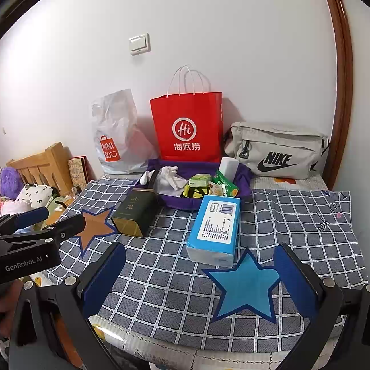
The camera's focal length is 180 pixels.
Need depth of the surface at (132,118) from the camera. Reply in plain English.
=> Somewhere near 0.571 m.
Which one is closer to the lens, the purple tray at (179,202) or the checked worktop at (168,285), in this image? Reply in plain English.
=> The checked worktop.
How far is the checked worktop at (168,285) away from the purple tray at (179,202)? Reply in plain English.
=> Somewhere around 0.217 m.
